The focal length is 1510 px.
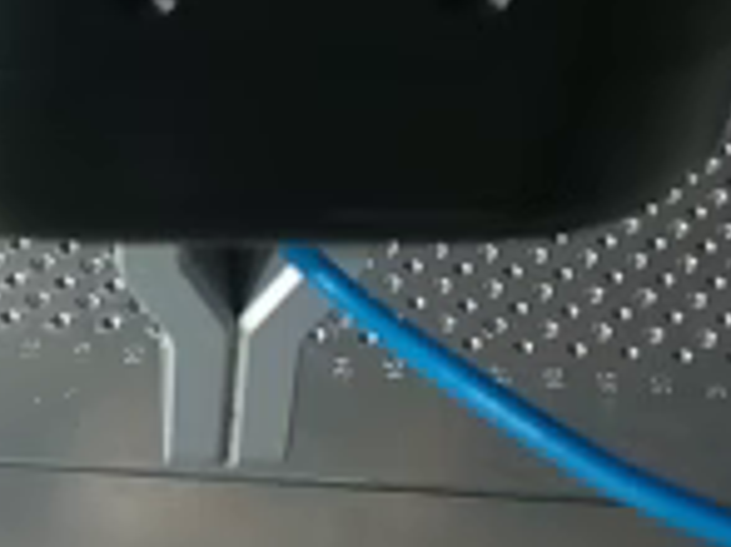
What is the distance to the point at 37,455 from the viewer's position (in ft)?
1.743

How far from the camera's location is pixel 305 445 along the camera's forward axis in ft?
1.815

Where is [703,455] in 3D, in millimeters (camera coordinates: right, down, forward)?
(122, 67, 577)

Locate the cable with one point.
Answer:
[639,504]

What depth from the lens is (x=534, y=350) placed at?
60.2cm

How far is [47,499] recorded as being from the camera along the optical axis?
0.519m

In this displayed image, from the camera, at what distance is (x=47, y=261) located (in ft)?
1.965

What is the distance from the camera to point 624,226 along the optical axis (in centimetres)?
65.7

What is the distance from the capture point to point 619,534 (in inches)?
21.55

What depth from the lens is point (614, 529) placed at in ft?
1.798
